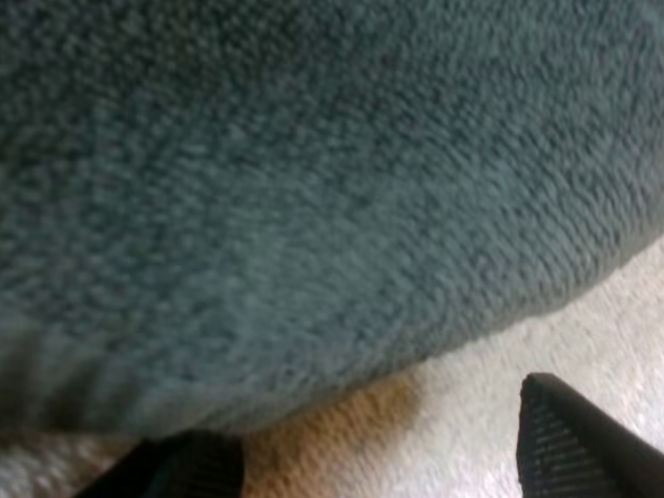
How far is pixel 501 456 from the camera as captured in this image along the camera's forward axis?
154 millimetres

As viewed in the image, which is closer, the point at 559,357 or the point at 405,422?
the point at 405,422

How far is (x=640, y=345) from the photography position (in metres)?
0.184

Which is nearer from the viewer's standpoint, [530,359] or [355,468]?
[355,468]

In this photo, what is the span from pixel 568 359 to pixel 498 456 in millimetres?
33

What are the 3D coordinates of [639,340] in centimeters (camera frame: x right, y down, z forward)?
(8.8, 2.6, 18.3)

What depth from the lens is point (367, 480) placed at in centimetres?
13.4

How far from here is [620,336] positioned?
17.9 centimetres

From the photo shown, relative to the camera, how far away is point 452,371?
14.6 cm

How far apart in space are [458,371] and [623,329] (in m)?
0.062

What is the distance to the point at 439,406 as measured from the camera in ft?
0.472

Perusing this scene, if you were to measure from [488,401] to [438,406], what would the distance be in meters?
0.015

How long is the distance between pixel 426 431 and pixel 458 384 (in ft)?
0.044

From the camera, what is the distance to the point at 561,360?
0.544 feet

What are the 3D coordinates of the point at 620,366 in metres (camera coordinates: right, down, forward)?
(0.081, 0.033, 0.179)

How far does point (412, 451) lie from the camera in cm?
14.0

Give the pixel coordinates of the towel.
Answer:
(312, 187)
